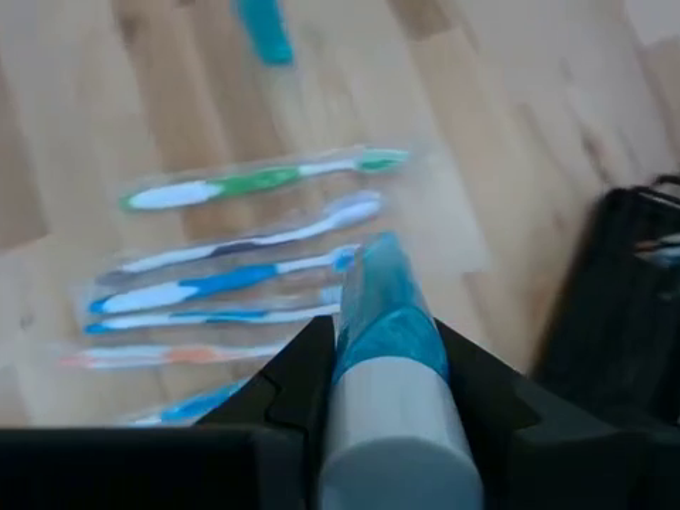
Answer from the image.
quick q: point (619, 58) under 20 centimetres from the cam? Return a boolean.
false
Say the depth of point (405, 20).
29.7 centimetres
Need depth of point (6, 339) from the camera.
30.0 centimetres
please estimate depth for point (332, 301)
28.1 centimetres
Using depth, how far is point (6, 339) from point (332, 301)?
21.9 centimetres
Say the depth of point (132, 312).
28.6 centimetres
